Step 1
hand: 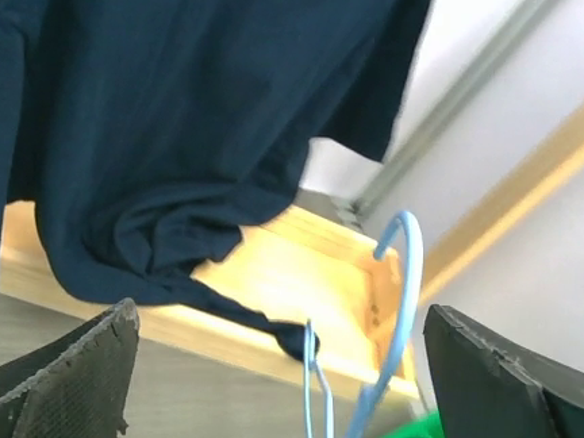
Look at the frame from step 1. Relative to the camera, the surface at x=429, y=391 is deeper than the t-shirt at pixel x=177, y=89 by 280 mm.
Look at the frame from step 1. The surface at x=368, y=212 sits 936 mm from the camera.
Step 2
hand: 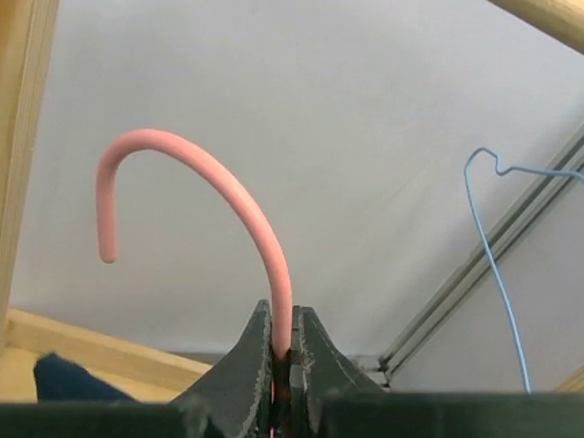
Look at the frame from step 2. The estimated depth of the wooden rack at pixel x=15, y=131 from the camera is 304 mm.
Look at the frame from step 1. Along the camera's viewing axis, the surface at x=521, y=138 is 703 mm out.
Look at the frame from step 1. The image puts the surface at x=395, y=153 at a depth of 873 mm.
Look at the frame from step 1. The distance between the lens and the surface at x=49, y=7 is 266 mm.
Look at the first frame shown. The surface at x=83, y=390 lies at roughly 107 mm from the camera.
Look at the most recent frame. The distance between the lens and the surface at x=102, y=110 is 463 mm.
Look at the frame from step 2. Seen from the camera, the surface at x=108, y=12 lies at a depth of 414 mm.
